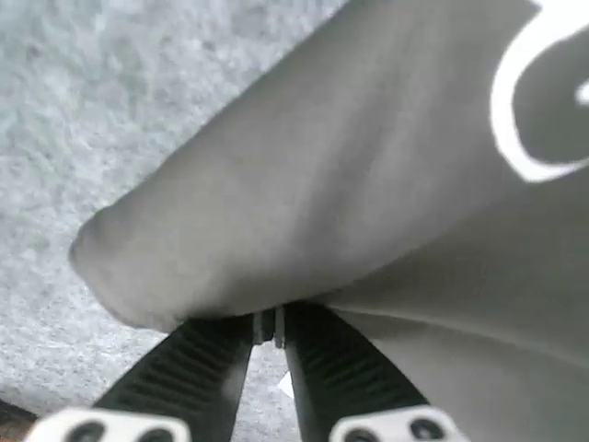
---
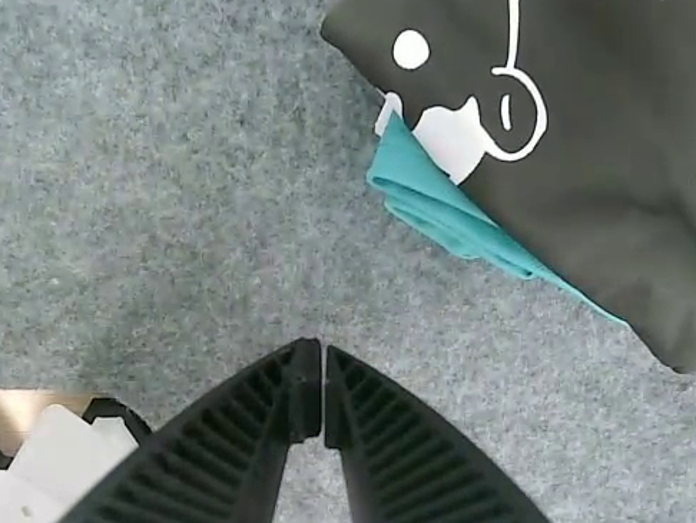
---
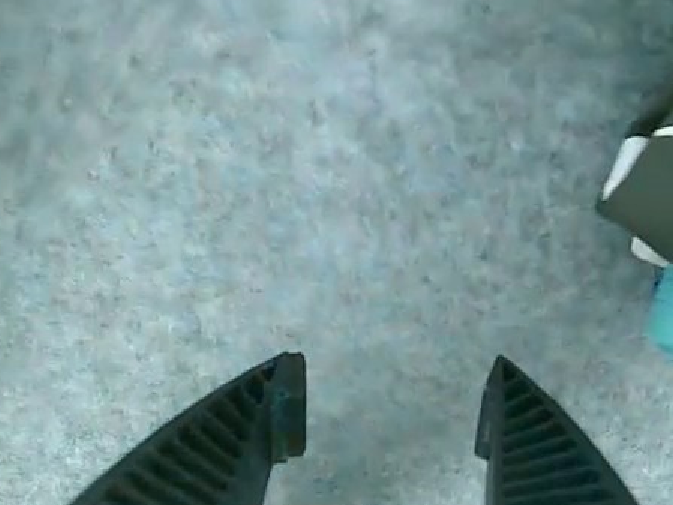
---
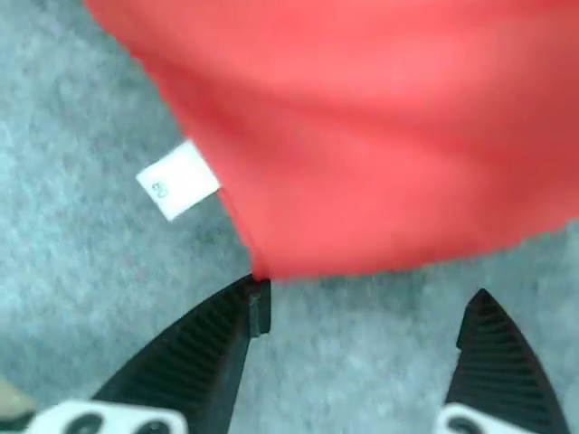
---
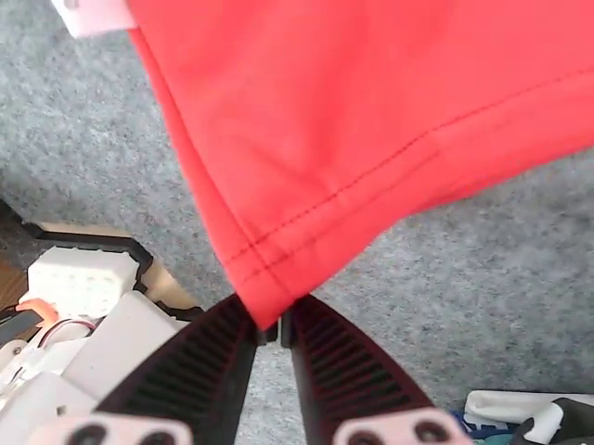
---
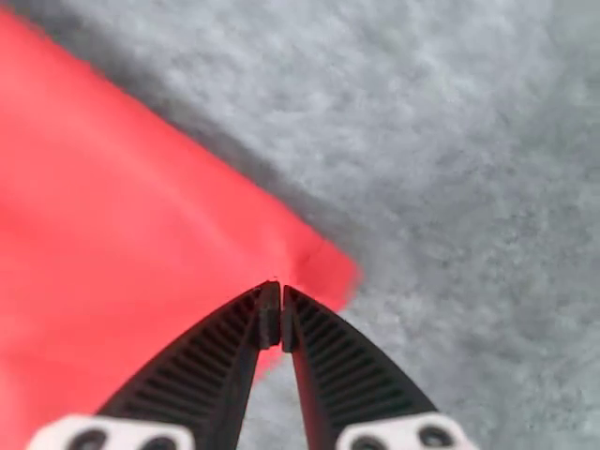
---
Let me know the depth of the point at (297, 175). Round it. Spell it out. fourteen centimetres
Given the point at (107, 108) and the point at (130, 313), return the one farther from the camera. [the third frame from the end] the point at (130, 313)
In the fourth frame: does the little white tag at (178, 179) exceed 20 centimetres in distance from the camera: no
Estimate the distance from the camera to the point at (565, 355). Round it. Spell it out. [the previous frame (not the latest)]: nineteen centimetres
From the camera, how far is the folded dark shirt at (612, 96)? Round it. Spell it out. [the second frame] nineteen centimetres
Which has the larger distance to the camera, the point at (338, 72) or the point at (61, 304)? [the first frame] the point at (61, 304)
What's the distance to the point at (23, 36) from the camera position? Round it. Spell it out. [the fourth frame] twelve centimetres
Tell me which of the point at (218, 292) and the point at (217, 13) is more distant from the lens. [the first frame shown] the point at (218, 292)
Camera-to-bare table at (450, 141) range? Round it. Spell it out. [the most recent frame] thirteen centimetres
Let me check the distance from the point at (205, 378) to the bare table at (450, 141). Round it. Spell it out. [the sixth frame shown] ten centimetres
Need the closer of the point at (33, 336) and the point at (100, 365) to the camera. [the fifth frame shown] the point at (100, 365)
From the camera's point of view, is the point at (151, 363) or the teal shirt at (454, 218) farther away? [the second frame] the point at (151, 363)
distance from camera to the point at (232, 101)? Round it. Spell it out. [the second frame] twenty-three centimetres
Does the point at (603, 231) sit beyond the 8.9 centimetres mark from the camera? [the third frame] yes
